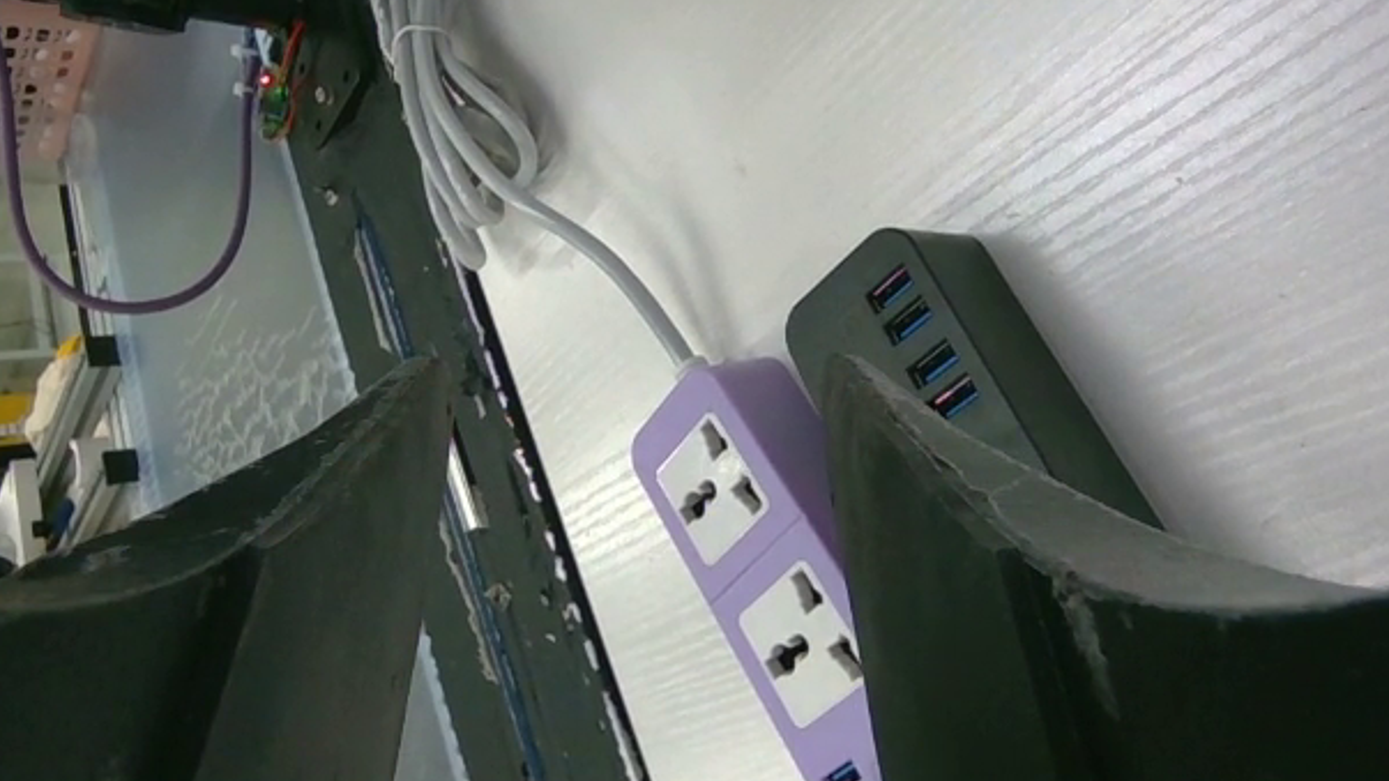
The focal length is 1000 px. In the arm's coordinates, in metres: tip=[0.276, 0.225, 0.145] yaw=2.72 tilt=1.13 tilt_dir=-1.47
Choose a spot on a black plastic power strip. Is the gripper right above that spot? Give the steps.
Black plastic power strip: pixel (915, 309)
Where the gripper would land: (994, 341)
Gap right in the picture ~ -0.019 m
Gap up in the picture ~ 0.007 m
Picture right, in the arm's axes = (cos(yaw), sin(yaw)) = (cos(2.72), sin(2.72)) = (-0.912, 0.409)
Picture up, in the arm's axes = (-sin(yaw), cos(yaw)) = (-0.409, -0.912)
Move = gap right * picture right + gap up * picture up = -0.019 * (-0.912, 0.409) + 0.007 * (-0.409, -0.912) = (0.014, -0.014) m
Goal = tip + move = (0.276, 0.225) + (0.014, -0.014) = (0.290, 0.211) m
Length of the move = sqrt(0.014**2 + (-0.014)**2) = 0.01980 m
Lined up (within 0.02 m)? 0.01980 < 0.02, so yes
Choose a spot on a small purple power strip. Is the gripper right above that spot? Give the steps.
Small purple power strip: pixel (731, 436)
Where the gripper would land: (994, 341)
Gap right in the picture ~ -0.079 m
Gap up in the picture ~ -0.030 m
Picture right, in the arm's axes = (cos(yaw), sin(yaw)) = (cos(2.72), sin(2.72)) = (-0.912, 0.409)
Picture up, in the arm's axes = (-sin(yaw), cos(yaw)) = (-0.409, -0.912)
Move = gap right * picture right + gap up * picture up = -0.079 * (-0.912, 0.409) + (-0.030) * (-0.409, -0.912) = (0.084, -0.005) m
Goal = tip + move = (0.276, 0.225) + (0.084, -0.005) = (0.360, 0.220) m
Length of the move = sqrt(0.084**2 + (-0.005)**2) = 0.084 m
Lined up (within 0.02 m)? 0.084 >= 0.02, so no
